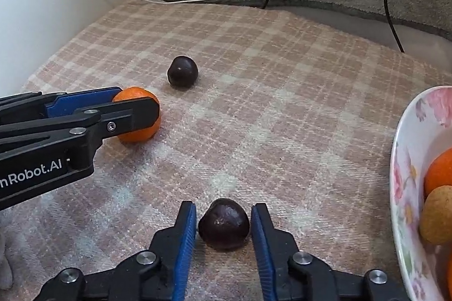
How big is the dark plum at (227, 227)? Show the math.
Actual span ≈ 2.4 cm
Edges: (205, 212), (246, 241)
Span in pixels = √((246 − 205)² + (241 − 212)²) = 50 px
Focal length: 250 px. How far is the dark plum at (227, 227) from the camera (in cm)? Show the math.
Distance = focal length × actual span / span in pixels = 250 × 2.4 / 50 = 12.0 cm
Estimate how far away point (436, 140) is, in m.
0.114
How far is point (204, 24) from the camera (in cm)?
25.5
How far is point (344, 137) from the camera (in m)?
0.148
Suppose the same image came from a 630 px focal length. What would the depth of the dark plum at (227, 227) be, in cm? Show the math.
Distance = focal length × actual span / span in pixels = 630 × 2.4 / 50 = 30.2 cm
